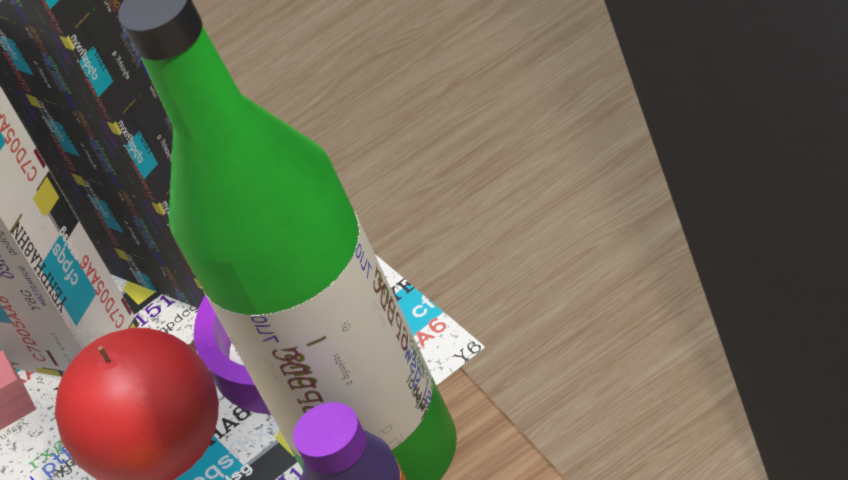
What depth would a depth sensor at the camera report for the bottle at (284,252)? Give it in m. 1.09
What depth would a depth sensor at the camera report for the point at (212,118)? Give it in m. 1.06
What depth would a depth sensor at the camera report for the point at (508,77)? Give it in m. 2.78
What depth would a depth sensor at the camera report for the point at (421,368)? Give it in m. 1.20
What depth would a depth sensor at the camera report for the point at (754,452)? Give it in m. 2.34
